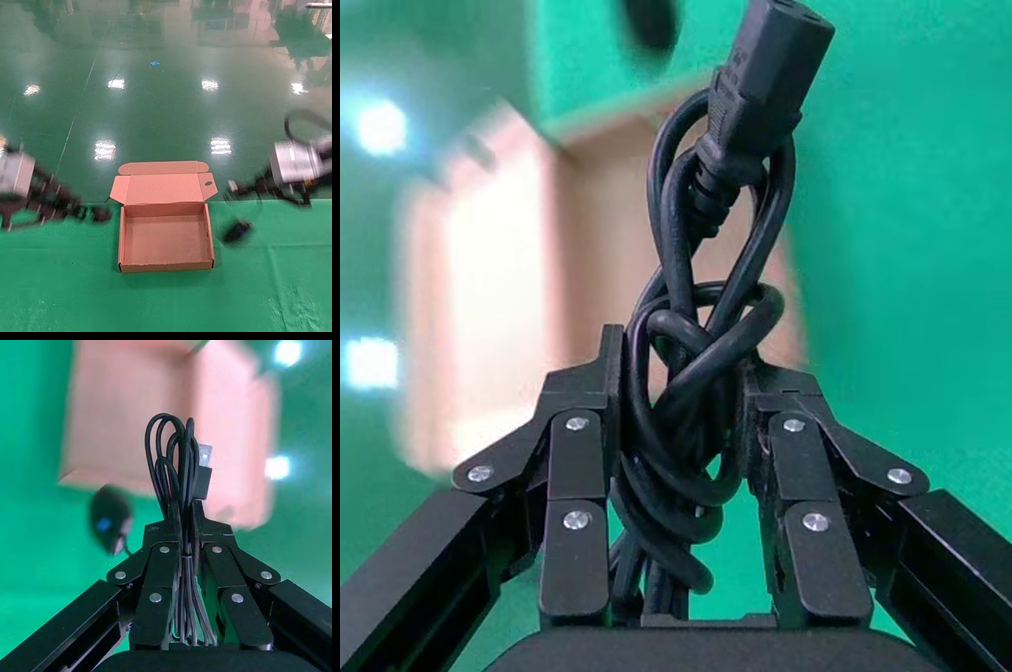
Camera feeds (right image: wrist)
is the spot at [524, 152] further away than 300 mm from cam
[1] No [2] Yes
[2]

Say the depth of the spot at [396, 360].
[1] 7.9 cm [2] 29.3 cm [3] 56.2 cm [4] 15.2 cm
[3]

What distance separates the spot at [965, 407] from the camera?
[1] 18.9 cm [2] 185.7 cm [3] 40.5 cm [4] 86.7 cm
[3]

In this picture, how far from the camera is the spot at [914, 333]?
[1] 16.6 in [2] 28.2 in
[1]

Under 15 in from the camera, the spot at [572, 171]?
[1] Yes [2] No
[2]

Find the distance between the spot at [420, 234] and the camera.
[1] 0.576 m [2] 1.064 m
[1]

